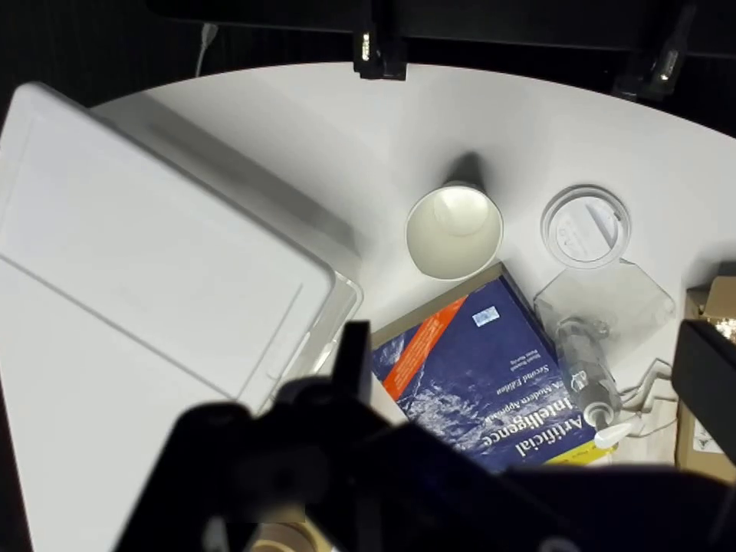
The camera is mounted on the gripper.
Width-wise, the lid located at 586,215 comes in at 3.5 in.
